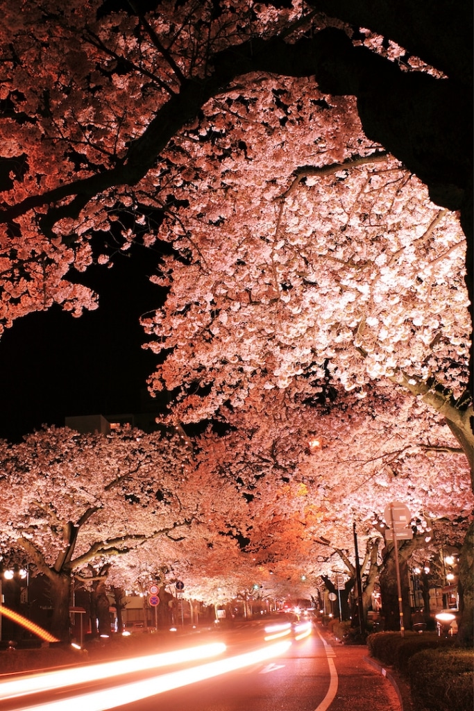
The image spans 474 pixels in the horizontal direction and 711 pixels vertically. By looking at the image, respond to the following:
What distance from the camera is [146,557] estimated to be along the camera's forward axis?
40.4 metres

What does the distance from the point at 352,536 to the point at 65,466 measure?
15.5 meters

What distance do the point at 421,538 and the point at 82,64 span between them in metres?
21.7

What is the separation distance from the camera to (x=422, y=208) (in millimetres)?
12250

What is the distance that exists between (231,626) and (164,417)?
60167 millimetres

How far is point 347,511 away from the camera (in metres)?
26.0

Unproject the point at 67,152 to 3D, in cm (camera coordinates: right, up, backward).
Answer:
(-309, 370, -1227)

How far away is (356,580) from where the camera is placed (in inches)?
1348

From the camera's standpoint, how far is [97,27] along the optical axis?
10594 millimetres

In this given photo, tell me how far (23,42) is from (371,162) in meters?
5.88

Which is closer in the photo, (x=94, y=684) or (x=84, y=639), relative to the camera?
(x=94, y=684)

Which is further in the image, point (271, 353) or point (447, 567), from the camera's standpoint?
point (447, 567)

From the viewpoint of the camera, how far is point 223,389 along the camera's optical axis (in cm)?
1614

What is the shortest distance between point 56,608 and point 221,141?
26.8 meters

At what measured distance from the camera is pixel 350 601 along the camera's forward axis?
4381cm

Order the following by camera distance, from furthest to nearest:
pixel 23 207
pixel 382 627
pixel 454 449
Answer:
pixel 382 627 > pixel 454 449 > pixel 23 207

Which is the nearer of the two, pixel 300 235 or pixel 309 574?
pixel 300 235

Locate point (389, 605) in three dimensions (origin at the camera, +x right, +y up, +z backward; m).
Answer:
(6.06, -9.93, -26.70)

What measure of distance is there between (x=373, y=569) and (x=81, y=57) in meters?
32.0

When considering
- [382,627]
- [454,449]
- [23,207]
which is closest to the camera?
[23,207]

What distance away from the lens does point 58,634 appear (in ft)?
105

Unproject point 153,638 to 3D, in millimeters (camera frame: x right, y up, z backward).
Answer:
(-4998, -16831, -40031)

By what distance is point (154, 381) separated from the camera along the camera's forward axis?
1636 cm
